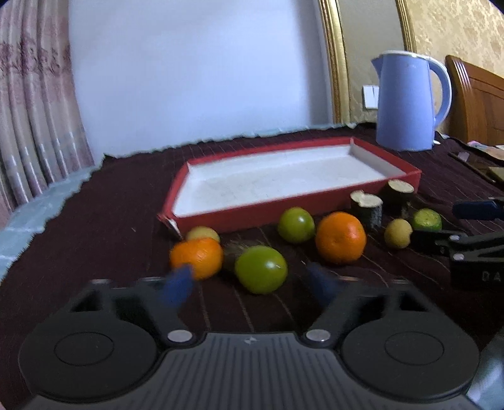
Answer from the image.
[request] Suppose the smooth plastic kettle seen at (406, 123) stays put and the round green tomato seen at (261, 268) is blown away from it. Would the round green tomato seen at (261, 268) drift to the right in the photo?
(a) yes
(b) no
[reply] b
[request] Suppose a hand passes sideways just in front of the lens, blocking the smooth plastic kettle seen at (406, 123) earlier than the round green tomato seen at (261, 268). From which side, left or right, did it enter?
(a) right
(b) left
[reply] a
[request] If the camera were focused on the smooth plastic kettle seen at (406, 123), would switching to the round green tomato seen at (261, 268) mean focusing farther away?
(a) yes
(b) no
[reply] b
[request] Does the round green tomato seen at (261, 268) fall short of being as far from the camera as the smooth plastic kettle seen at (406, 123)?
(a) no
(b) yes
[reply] b
